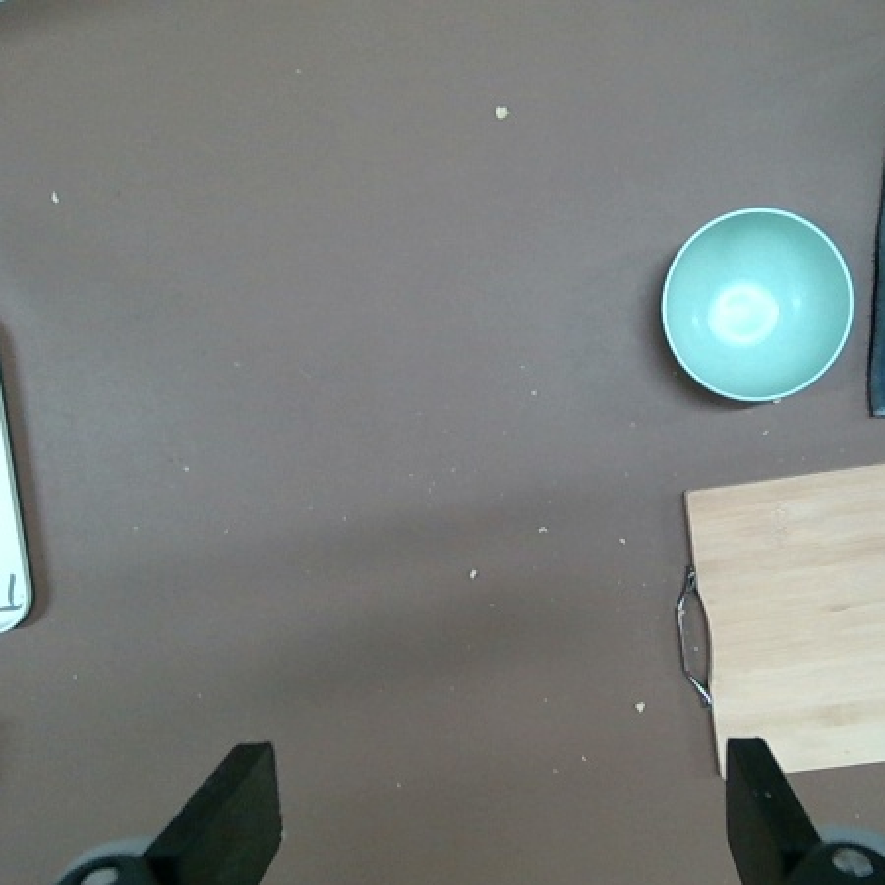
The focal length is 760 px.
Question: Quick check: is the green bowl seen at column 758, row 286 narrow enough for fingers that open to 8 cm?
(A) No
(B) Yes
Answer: A

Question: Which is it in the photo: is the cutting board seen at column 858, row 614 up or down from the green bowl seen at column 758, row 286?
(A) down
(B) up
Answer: A

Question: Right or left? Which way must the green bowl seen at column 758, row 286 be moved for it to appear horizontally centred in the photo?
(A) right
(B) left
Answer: B

